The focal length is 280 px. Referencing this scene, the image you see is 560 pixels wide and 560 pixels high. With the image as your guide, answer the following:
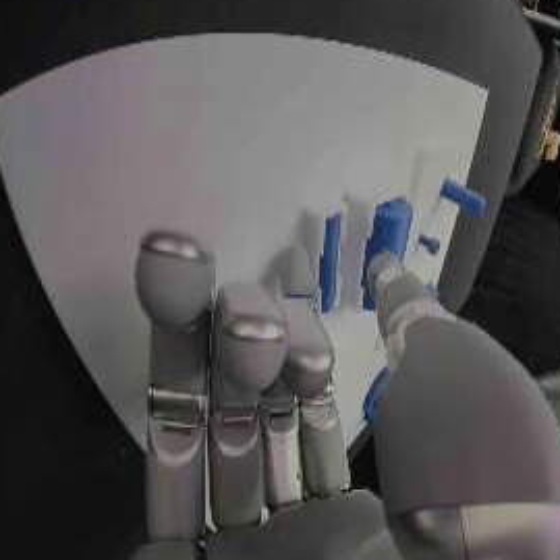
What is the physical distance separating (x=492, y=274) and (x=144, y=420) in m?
1.804

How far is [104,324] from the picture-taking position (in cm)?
9.2

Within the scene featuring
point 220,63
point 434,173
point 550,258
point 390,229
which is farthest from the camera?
point 550,258

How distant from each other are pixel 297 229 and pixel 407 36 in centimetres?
11.4

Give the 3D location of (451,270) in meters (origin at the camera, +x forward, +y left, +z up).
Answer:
(0.417, -0.292, 0.020)

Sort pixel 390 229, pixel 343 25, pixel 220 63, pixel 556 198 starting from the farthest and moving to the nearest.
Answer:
pixel 556 198
pixel 390 229
pixel 343 25
pixel 220 63

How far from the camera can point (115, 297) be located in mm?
92

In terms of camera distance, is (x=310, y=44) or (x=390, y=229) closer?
(x=310, y=44)

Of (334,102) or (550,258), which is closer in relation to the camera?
(334,102)

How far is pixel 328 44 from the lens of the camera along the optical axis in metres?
0.106

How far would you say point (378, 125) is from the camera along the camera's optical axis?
14.3cm

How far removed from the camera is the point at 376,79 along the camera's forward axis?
0.422ft

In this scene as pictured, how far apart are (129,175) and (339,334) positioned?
163 mm

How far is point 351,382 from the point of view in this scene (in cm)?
26.0

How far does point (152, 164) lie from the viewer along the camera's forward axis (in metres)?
0.086

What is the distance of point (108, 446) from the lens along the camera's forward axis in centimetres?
11.2

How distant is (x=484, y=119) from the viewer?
0.816ft

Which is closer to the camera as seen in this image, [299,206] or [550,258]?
[299,206]

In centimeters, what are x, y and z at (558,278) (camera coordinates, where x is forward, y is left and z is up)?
(129.7, -193.6, 8.9)

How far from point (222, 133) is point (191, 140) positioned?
1.2cm

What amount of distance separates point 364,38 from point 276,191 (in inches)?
2.97

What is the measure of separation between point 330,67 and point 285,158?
39 millimetres

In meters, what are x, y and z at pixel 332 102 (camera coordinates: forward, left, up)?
(0.120, -0.021, 0.067)
